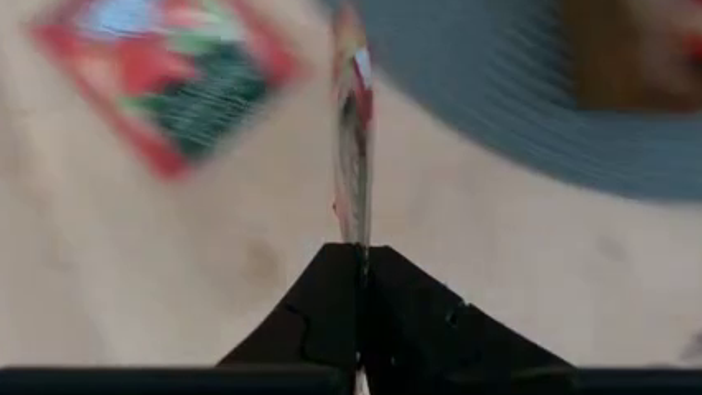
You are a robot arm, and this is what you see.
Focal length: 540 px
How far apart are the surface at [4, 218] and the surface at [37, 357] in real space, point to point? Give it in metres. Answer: 0.06 metres
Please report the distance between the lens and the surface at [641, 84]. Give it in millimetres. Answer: 150 millimetres
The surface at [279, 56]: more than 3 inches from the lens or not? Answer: yes
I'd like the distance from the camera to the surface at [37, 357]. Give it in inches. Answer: 8 inches
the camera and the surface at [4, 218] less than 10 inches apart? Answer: yes
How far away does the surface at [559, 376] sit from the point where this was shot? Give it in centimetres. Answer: 4 centimetres
